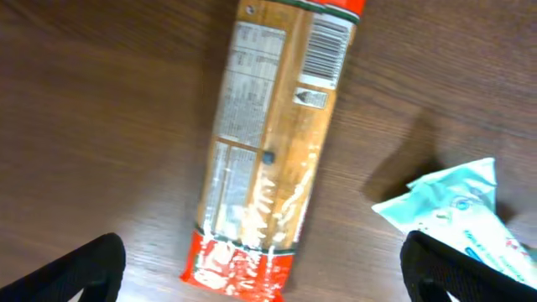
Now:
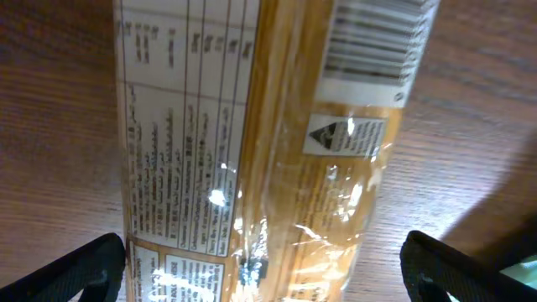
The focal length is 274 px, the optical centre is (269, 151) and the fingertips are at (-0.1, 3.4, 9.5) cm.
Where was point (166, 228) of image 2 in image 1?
[234, 132]
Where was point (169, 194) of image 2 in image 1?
[238, 117]
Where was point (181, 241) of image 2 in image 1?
[239, 139]
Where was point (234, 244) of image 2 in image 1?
[262, 142]
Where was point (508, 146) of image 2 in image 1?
[401, 123]
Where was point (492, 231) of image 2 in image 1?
[399, 173]
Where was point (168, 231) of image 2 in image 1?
[234, 134]
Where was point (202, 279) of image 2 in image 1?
[247, 159]
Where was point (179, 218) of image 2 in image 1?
[240, 128]
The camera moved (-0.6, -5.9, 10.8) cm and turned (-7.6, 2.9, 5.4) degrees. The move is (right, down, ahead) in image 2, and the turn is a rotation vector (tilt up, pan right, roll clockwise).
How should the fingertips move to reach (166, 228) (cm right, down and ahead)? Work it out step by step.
In image 1: (234, 132)
Lens distortion: small
Corrected for the turn = (234, 132) rotated by (7.6, -2.9, -5.4) degrees = (216, 99)
Shift in y = 99 − 228 = -129 px
Pixels from centre = 99 − 151 = -52 px
Depth = (focal length × move down − pixels from centre × move ahead) / shift = (274 × (-5.9) − (-52) × 10.8) / (-129) = (-1616.6 − (-561.6)) / (-129) = -1055 / (-129) = 8.2 cm
Right of the camera = (x − centre x) × depth / focal length = (166 − 269) × 8.2 / 274 = -3.1 cm
Down from the camera = (y − centre y) × depth / focal length = (228 − 151) × 8.2 / 274 = 2.3 cm
Offset = (right, down, depth) − fingertips = (-3.1, 2.3, 8.2) − (-0.1, 3.4, 9.5) = (-3.0, -1.1, -1.3) cm
Between the fingers? maybe
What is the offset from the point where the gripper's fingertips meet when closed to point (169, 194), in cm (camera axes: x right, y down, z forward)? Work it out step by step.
In image 1: (238, 117)
Lens distortion: small
Corrected for the turn = (238, 117) rotated by (7.6, -2.9, -5.4) degrees = (218, 83)
Shift in y = 83 − 194 = -111 px
Pixels from centre = 83 − 151 = -68 px
Depth = (focal length × move down − pixels from centre × move ahead) / shift = (274 × (-5.9) − (-68) × 10.8) / (-111) = (-1616.6 − (-734.4)) / (-111) = -882.2 / (-111) = 7.9 cm
Right of the camera = (x − centre x) × depth / focal length = (169 − 269) × 7.9 / 274 = -2.9 cm
Down from the camera = (y − centre y) × depth / focal length = (194 − 151) × 7.9 / 274 = 1.2 cm
Offset = (right, down, depth) − fingertips = (-2.9, 1.2, 7.9) − (-0.1, 3.4, 9.5) = (-2.8, -2.2, -1.6) cm
Between the fingers? no
